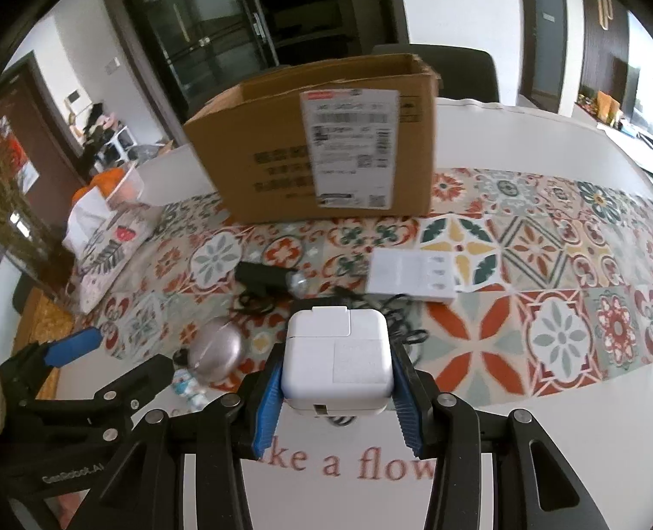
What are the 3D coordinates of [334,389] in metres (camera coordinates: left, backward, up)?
(-0.003, -0.090, -0.045)

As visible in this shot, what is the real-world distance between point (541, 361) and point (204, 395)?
297 millimetres

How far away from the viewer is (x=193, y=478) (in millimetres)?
161

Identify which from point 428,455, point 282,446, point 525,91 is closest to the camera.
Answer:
point 428,455

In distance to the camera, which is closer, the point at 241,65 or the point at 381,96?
the point at 381,96

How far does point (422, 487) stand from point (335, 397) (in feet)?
0.435

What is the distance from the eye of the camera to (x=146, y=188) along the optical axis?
537 millimetres

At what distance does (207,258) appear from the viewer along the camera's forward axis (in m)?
0.314

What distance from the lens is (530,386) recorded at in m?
0.149

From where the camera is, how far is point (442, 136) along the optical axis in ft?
1.217

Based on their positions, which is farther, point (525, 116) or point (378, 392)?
point (525, 116)

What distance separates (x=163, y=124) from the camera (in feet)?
4.550

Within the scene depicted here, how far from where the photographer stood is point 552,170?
28.2 cm

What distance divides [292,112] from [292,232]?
0.467 ft

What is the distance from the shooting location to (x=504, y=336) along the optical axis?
18.0 cm

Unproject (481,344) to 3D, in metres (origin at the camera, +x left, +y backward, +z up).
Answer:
(-0.125, -0.182, -0.064)

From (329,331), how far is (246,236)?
24.3cm

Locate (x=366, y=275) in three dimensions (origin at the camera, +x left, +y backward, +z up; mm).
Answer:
(-37, -246, -10)

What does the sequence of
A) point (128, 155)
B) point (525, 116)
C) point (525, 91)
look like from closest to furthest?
point (525, 116) < point (128, 155) < point (525, 91)

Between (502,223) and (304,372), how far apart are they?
0.269 m

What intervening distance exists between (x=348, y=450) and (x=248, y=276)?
175mm

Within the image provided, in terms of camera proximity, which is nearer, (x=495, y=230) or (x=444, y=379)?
(x=444, y=379)

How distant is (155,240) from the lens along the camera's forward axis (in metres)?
0.379
